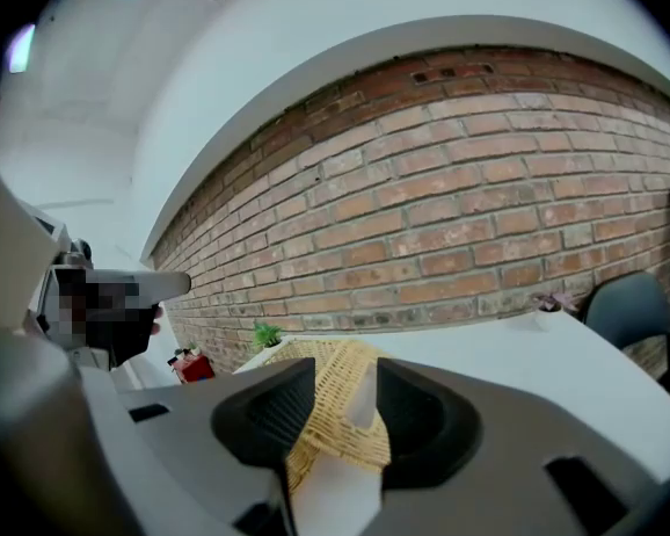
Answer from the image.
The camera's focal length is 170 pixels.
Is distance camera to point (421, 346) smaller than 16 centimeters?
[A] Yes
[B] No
[B]
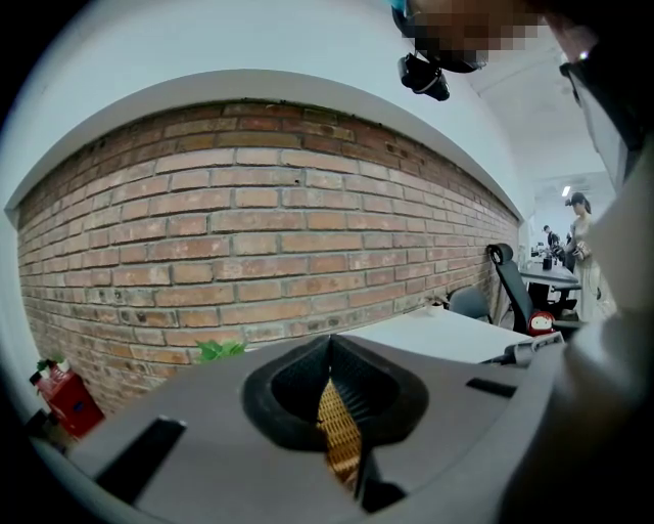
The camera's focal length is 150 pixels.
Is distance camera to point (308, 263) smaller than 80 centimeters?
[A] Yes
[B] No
[A]
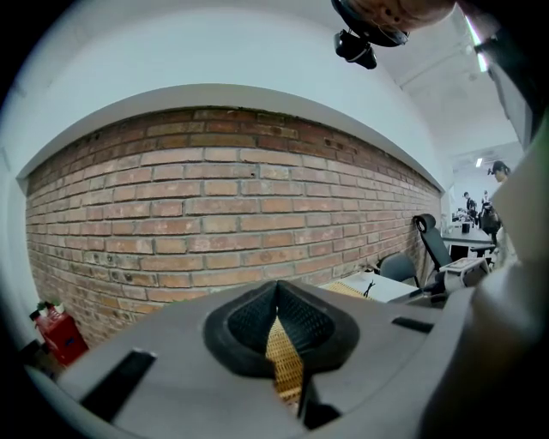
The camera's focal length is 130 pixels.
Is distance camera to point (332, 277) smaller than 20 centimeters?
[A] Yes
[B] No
[B]
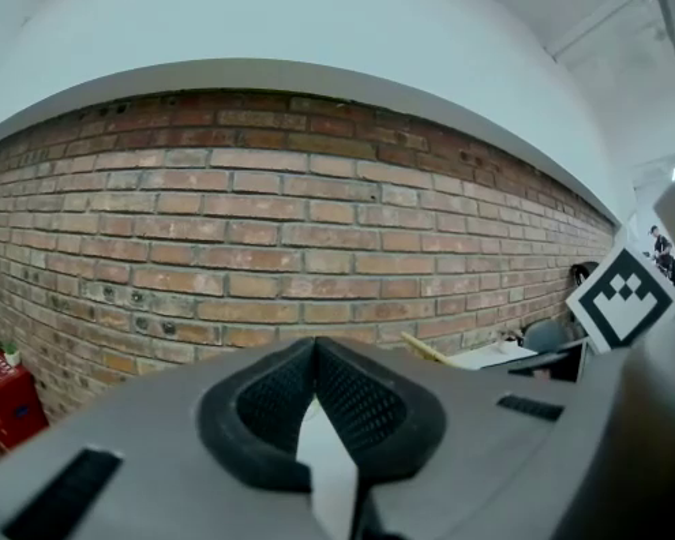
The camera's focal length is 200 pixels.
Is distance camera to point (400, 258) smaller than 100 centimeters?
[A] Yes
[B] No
[A]
